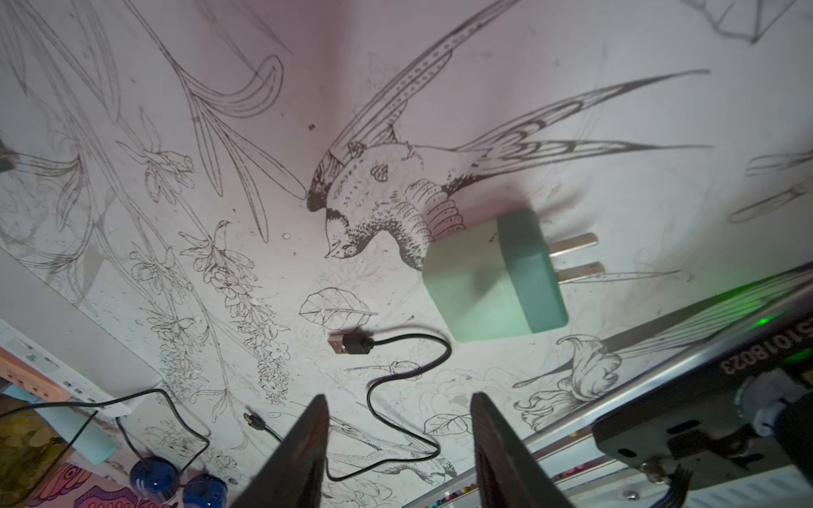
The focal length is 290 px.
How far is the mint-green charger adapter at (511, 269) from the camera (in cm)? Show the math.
Real span ~ 4.4 cm
Opposite edges: (491, 219), (536, 332)
Apparent span = sqrt((536 - 491)**2 + (332 - 219)**2) = 122 px
Distance = focal length * real span / apparent span = 290 * 4.4 / 122 = 10.5 cm
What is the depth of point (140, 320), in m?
0.219
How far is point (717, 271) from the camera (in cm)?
11.2
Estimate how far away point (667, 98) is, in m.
0.087
